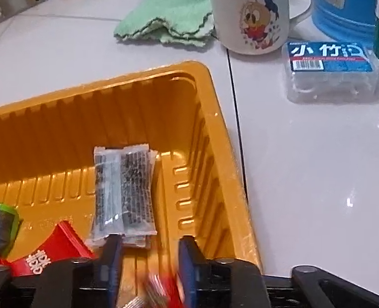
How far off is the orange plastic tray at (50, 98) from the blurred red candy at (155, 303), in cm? ~17 centimetres
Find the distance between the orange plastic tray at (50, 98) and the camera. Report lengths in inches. ~11 inches
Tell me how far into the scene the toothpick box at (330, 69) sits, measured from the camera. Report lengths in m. ~0.30 metres
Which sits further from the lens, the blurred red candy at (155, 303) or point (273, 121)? point (273, 121)
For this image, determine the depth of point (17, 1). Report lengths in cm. ~127 centimetres
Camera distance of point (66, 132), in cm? ~29 centimetres
